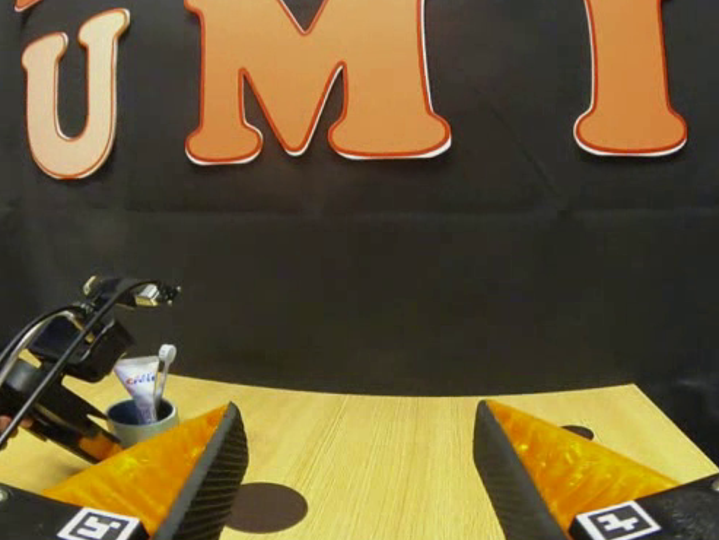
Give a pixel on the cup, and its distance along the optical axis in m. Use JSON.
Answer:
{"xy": [129, 423], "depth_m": 0.416}

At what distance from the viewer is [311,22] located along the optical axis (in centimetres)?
50.0

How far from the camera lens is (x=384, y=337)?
616mm

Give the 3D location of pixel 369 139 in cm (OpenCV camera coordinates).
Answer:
(1.3, -17.5, 53.2)

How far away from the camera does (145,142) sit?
1.974 feet

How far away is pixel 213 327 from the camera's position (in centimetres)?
67.1

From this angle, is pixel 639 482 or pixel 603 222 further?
pixel 603 222

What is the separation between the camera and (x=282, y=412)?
60.4cm

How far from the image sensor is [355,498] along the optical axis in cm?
41.5

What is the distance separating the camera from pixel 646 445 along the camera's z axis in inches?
16.91

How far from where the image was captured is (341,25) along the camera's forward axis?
0.494m

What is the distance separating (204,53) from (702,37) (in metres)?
0.665

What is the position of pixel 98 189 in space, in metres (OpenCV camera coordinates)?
(-0.415, -0.134, 0.646)

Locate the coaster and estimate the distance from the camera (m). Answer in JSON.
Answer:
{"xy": [267, 508], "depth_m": 0.395}

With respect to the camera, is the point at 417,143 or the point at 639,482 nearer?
the point at 639,482

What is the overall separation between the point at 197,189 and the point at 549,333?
519 millimetres

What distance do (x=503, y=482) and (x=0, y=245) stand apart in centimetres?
97.3

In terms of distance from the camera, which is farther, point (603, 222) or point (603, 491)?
point (603, 222)

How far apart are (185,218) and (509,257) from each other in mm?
440
